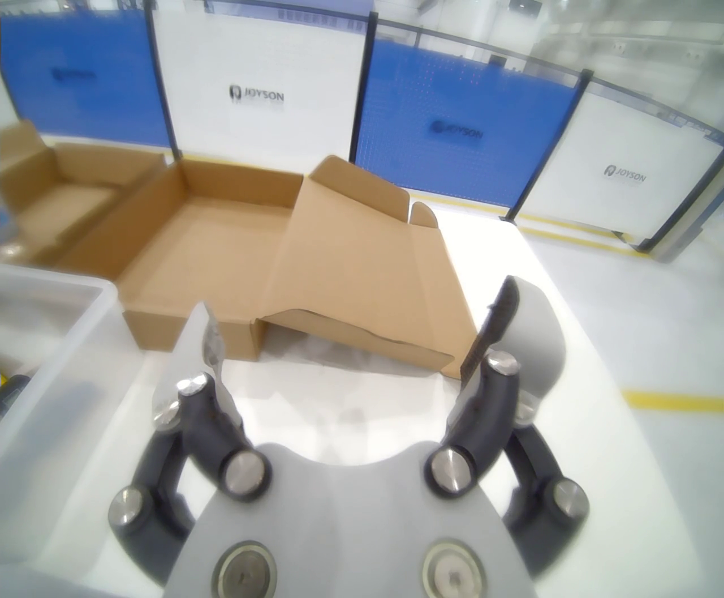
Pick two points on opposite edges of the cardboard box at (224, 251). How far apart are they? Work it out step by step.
Actual size ≈ 49.3 cm
Edge pixels: (81, 240), (454, 271)
Size in pixels = √((454 - 81)² + (271 - 240)²) = 374 px
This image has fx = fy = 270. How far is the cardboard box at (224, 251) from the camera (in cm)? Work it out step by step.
Depth = focal length × actual size / size in pixels = 270 × 49.3 / 374 = 35.6 cm
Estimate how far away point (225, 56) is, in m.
1.805
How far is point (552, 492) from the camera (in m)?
0.061
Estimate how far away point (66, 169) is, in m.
0.448
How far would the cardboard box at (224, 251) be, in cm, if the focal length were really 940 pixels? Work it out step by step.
Depth = focal length × actual size / size in pixels = 940 × 49.3 / 374 = 123.9 cm
